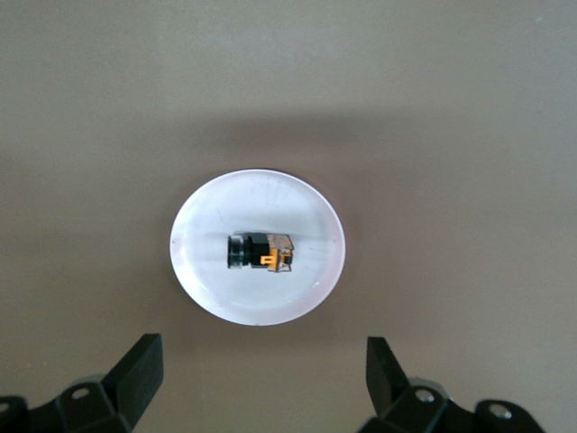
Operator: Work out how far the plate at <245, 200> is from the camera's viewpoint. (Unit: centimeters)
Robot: 36.8 centimeters.
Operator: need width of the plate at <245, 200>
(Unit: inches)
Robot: 7.3 inches.
